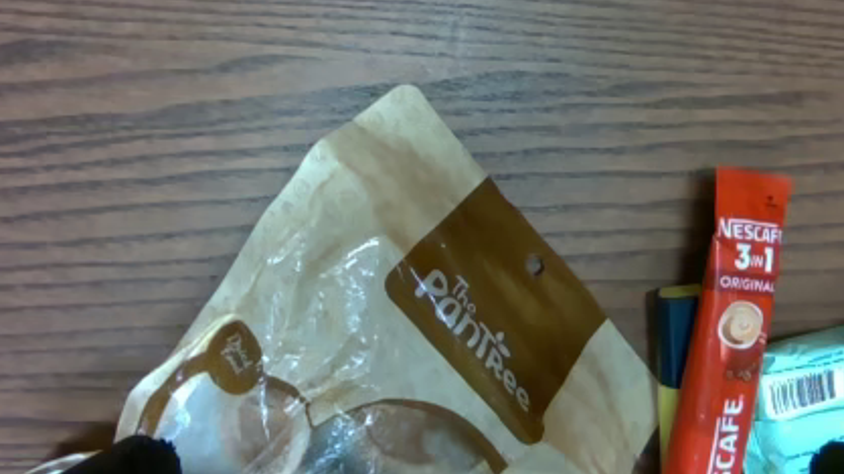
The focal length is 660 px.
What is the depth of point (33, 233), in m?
0.220
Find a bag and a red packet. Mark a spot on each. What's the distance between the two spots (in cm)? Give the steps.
Bag: at (403, 375), depth: about 20.6 cm
Red packet: at (731, 329), depth: about 22.4 cm
Offset across the image: about 11.0 cm
Depth offset = 22.4 - 20.6 = 1.8 cm
Total distance = sqrt(offset across the image^2 + depth offset^2) = sqrt(11.0^2 + 1.8^2) = 11.1 cm
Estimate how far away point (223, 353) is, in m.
0.210
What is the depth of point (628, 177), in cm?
24.1
